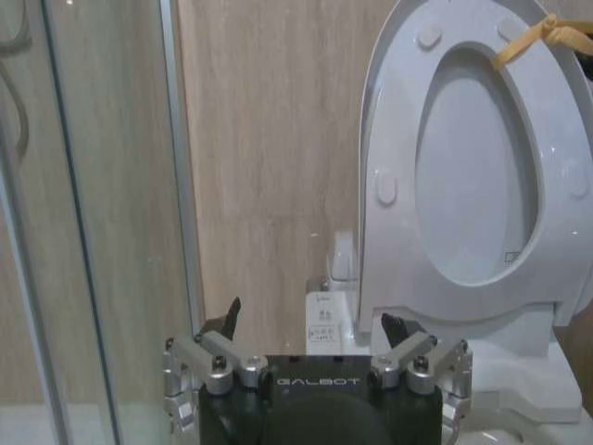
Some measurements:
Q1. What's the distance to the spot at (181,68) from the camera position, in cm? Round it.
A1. 79 cm

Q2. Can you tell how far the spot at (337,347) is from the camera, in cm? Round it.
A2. 55 cm

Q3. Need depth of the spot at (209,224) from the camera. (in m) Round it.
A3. 0.87 m

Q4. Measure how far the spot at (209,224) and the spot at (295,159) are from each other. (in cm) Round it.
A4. 28 cm

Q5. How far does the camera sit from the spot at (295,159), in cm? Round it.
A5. 84 cm

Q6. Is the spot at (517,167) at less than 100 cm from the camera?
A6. Yes

